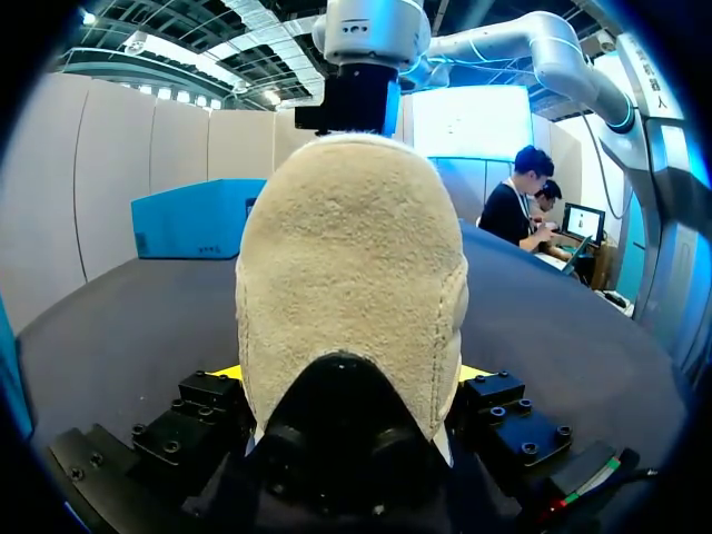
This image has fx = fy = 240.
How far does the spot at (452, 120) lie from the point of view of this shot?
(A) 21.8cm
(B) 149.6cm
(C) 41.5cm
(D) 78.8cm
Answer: B
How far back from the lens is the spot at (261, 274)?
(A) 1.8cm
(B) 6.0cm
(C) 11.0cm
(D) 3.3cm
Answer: B
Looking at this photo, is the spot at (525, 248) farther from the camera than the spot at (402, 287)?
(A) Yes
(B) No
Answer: A
